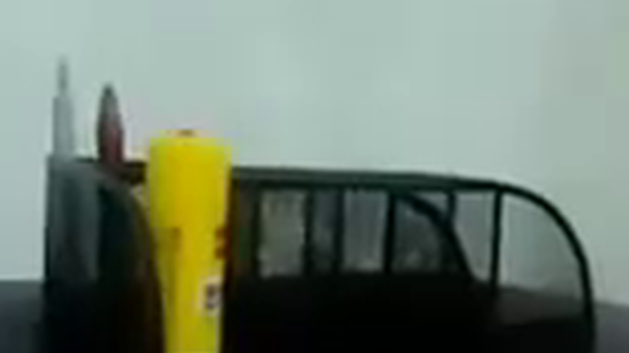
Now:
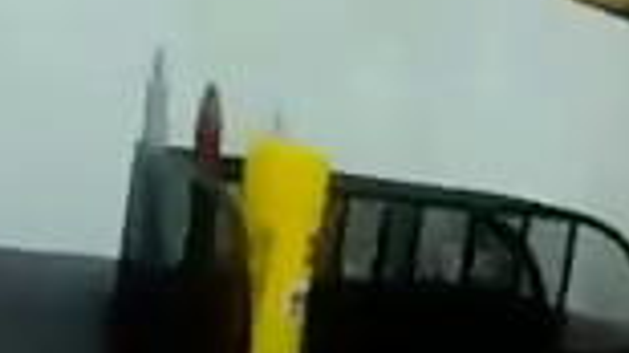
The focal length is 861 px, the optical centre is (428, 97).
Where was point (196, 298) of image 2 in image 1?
[115, 306]
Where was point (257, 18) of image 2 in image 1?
[166, 21]
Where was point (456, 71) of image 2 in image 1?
[371, 55]
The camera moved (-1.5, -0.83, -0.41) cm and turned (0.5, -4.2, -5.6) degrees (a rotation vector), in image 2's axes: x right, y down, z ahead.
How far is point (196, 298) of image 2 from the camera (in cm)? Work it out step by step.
In image 1: (115, 306)
Lens distortion: too large to triangulate
Depth by eye ≈ 31.1 cm
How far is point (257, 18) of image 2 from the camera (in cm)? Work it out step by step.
In image 1: (166, 21)
Lens distortion: too large to triangulate
Depth by eye ≈ 64.7 cm
